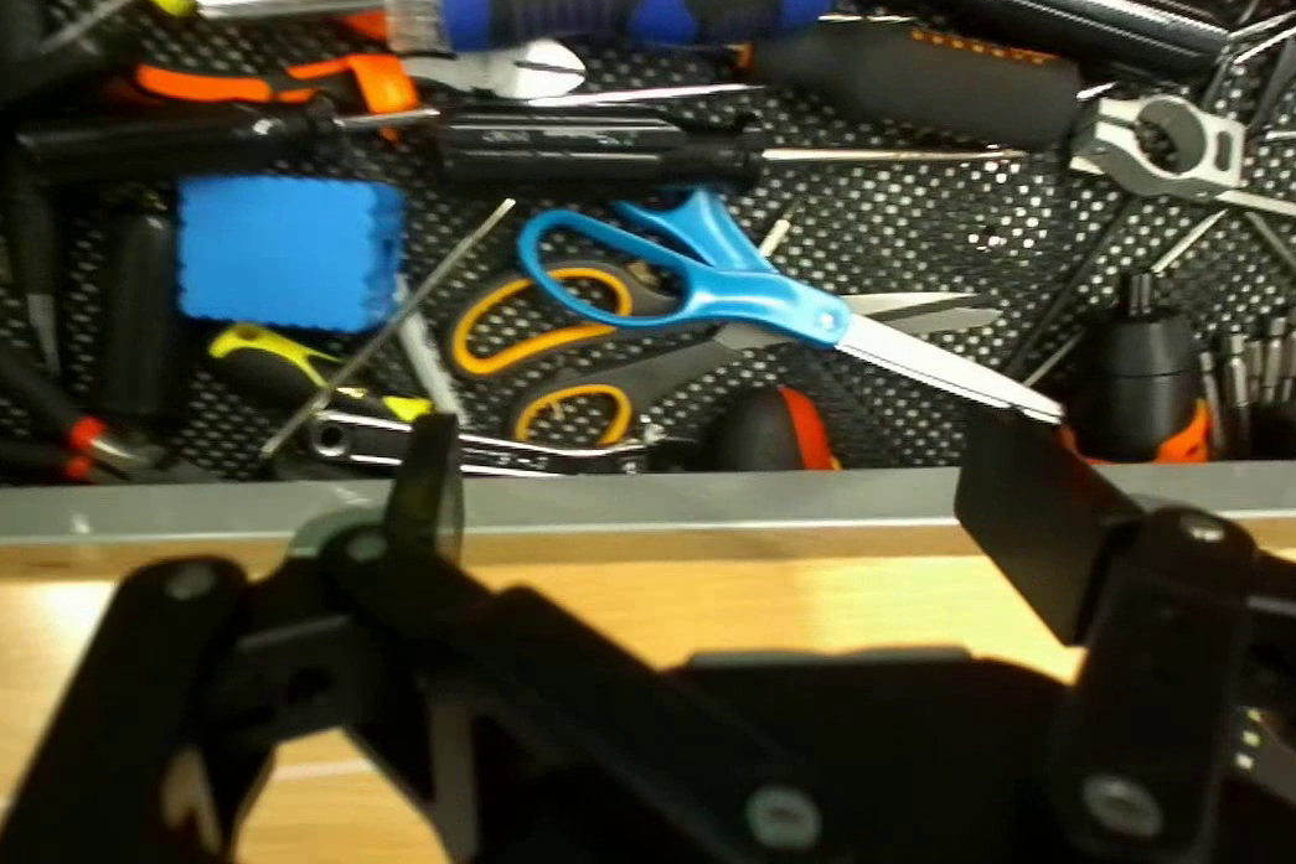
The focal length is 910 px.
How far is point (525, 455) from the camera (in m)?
0.340
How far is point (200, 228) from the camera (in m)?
0.292
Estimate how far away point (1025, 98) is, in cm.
29.5
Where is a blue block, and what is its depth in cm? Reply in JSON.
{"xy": [290, 255], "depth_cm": 29.2}
